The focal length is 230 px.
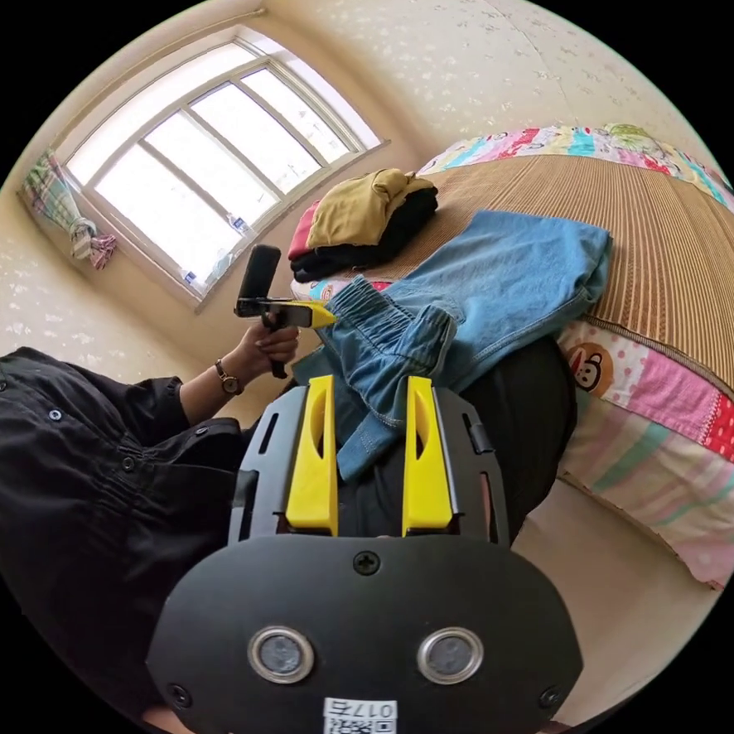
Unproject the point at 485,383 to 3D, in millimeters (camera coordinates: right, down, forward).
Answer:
(103, 13, 188)

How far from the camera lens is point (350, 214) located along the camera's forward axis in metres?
0.502

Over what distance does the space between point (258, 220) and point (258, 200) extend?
16.9cm

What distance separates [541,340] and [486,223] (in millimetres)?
331

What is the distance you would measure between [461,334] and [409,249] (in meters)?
0.419

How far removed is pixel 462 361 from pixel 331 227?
51.4cm

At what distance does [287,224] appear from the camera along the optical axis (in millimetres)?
1378

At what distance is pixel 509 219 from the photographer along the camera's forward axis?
35.6 cm

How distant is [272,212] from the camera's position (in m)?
1.422

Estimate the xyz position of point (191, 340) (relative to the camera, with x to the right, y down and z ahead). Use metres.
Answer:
(-1.189, -0.198, 1.326)

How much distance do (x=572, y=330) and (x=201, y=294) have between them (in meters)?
1.797

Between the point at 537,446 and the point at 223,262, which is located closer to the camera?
the point at 537,446

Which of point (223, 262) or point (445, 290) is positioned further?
point (223, 262)

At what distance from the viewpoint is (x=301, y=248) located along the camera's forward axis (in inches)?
29.68

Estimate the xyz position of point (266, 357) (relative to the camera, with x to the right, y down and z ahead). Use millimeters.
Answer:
(-167, -17, 367)

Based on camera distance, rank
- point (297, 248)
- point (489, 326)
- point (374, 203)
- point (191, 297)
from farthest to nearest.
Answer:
point (191, 297) > point (297, 248) > point (374, 203) > point (489, 326)

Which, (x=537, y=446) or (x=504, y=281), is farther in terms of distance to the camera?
(x=504, y=281)

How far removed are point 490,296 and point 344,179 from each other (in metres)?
1.751

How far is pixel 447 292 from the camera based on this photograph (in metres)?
0.324

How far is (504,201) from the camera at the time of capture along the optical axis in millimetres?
450

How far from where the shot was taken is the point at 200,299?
127.3 cm

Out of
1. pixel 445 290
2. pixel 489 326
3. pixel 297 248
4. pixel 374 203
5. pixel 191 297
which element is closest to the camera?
pixel 489 326

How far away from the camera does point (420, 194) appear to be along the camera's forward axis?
0.533 metres
